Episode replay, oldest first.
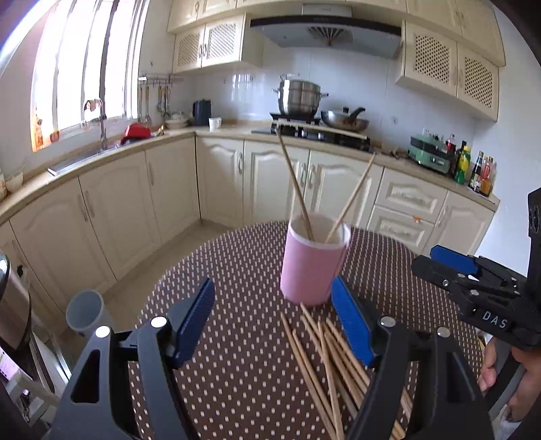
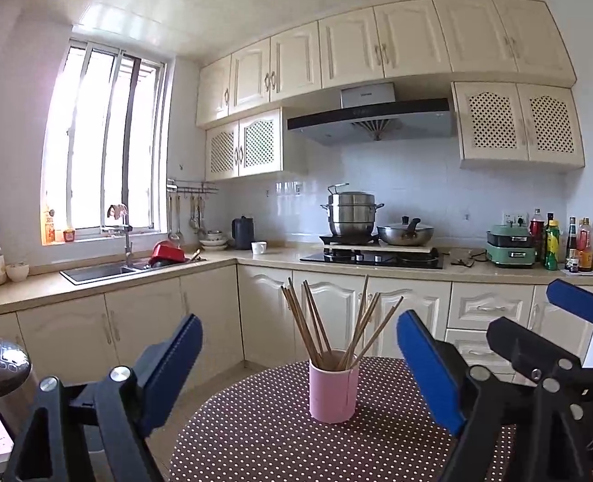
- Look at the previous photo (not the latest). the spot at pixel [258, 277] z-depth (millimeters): 325
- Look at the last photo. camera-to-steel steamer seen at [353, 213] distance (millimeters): 1512
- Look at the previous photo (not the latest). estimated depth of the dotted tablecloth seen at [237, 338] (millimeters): 232
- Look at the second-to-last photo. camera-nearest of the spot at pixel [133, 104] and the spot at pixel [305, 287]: spot at pixel [305, 287]
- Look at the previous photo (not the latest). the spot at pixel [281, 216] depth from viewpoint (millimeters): 1333
